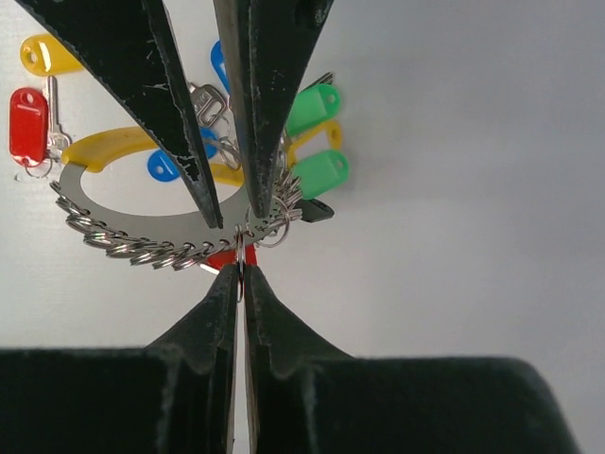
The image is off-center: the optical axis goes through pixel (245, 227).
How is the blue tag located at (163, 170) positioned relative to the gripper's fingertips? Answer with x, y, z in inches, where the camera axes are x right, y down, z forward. -2.0, -2.1, 4.6
